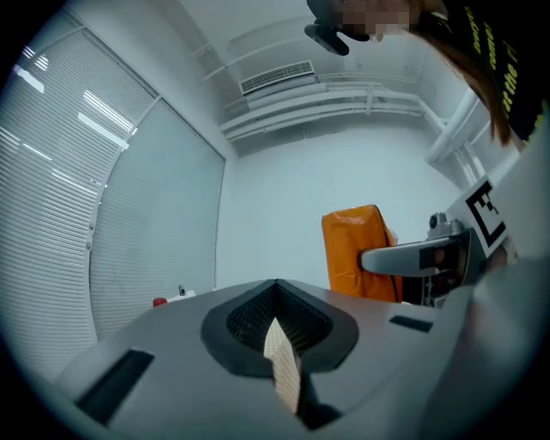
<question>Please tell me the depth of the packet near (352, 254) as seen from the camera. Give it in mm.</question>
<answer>roughly 123 mm</answer>
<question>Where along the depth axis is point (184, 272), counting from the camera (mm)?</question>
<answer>roughly 892 mm</answer>
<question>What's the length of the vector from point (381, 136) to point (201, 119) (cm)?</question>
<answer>roughly 228.9 cm</answer>
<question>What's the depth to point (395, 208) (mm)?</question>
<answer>roughly 1063 mm</answer>
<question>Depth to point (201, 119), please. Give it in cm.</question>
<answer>roughly 113.4 cm</answer>
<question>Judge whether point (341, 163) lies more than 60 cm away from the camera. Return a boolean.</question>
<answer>true</answer>
